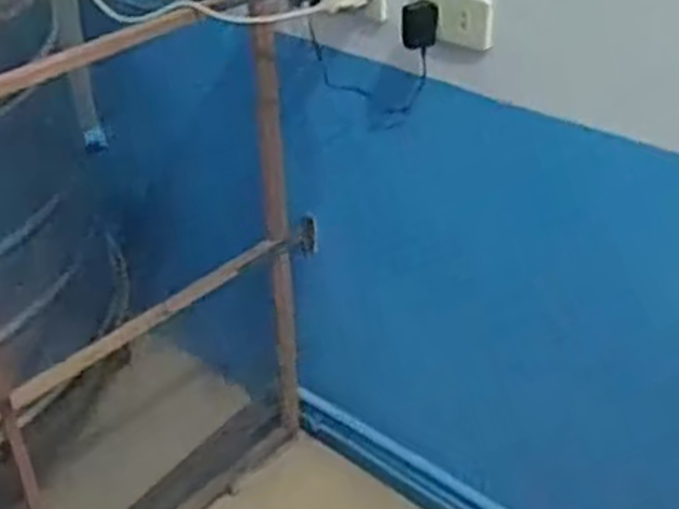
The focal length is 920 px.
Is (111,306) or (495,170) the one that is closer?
(495,170)

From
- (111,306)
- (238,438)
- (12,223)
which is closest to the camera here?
(12,223)

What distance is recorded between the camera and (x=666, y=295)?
1.281 m

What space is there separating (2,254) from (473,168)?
67.2 centimetres

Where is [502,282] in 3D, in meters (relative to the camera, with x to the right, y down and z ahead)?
(0.259, 0.045, 1.465)

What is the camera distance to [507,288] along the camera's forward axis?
1.463 meters

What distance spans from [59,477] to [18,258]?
0.594 metres

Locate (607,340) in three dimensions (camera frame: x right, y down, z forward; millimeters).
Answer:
(403, 129, 1383)

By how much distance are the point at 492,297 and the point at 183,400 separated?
66.1 centimetres

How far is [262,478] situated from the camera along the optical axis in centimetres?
170.2

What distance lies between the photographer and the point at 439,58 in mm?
1192

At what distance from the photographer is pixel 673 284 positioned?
126.5 centimetres

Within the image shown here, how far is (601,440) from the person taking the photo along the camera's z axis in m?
1.439

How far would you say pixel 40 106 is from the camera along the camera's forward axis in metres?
1.278

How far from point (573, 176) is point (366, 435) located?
0.681m

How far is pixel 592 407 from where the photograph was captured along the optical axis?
1437mm

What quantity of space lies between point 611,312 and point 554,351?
13.2 centimetres

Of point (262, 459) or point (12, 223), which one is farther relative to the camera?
point (262, 459)

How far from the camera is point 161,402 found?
70.17 inches

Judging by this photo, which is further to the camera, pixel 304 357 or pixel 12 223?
pixel 304 357

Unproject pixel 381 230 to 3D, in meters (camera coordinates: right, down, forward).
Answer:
(0.069, -0.039, 1.517)

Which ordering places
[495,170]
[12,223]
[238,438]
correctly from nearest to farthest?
[12,223] < [495,170] < [238,438]

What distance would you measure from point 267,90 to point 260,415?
0.638 m
